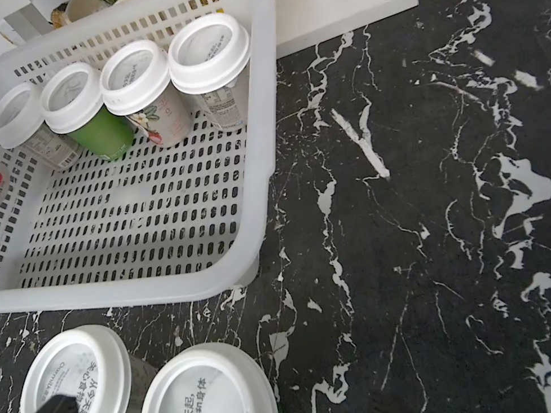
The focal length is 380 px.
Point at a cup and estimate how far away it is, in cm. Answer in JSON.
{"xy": [140, 94], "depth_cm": 32.3}
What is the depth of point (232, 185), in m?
0.34
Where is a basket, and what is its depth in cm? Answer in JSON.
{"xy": [144, 228], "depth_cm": 35.6}
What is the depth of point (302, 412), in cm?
23.8
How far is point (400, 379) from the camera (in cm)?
22.4
